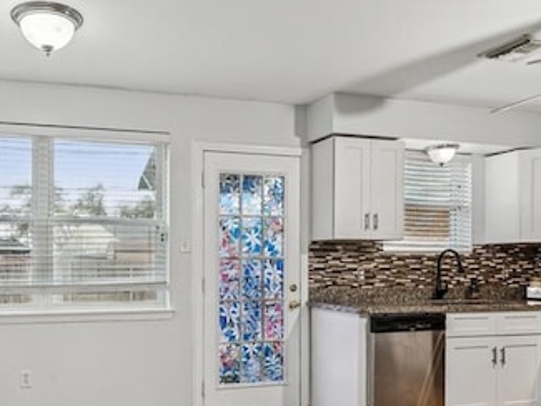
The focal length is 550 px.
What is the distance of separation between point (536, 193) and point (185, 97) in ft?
10.2

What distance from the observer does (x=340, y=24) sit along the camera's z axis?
321 cm

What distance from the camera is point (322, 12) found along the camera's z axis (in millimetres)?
3048

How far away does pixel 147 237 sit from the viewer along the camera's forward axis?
13.6 ft

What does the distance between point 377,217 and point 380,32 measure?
1.69 m

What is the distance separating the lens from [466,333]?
441 centimetres

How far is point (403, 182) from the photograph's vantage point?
4.82 meters

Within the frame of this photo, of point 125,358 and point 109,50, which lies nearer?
point 109,50

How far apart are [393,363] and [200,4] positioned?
9.13 ft

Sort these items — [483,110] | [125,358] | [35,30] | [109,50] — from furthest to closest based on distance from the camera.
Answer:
1. [483,110]
2. [125,358]
3. [109,50]
4. [35,30]

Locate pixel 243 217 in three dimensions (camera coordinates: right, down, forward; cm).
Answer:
(-23, 12, 451)

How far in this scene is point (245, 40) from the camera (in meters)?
3.34

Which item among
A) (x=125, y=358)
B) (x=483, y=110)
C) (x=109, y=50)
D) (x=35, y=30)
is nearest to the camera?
(x=35, y=30)

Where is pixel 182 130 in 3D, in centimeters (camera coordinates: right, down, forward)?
(-70, -56, 431)

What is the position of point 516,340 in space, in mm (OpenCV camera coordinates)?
(1881, 1093, 4624)

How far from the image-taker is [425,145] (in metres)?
4.99

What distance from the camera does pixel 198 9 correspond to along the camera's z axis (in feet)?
9.45

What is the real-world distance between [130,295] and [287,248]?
1.36 meters

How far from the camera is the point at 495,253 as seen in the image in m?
5.56

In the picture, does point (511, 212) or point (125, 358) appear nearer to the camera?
point (125, 358)

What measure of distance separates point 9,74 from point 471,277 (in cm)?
432

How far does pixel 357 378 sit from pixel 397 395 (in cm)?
33
